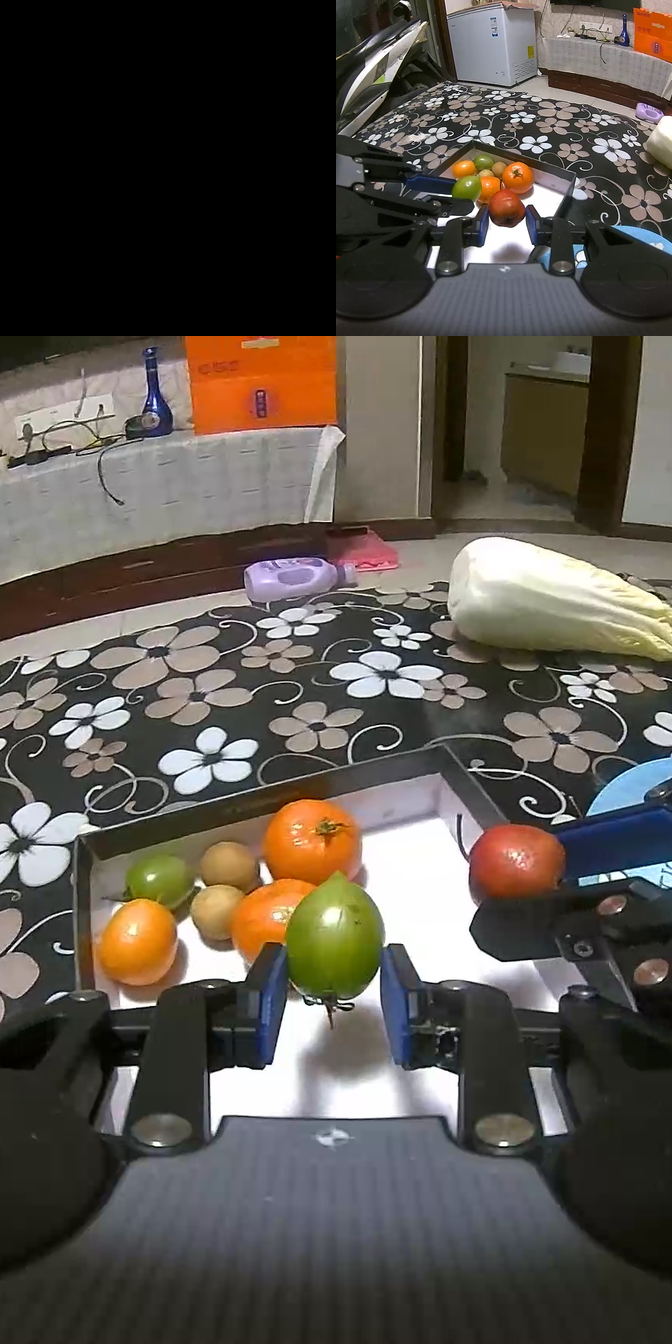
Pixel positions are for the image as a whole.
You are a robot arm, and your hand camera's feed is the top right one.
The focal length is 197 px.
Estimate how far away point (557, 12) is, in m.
1.553
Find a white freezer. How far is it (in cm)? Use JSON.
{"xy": [492, 42], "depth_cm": 159.6}
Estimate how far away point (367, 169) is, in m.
0.140
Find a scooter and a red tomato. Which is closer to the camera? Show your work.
Scooter: pixel (378, 66), depth ~ 82.6 cm
Red tomato: pixel (506, 211), depth ~ 13.8 cm
Comparison: 13.8 < 82.6
Answer: red tomato
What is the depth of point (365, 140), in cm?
45.0
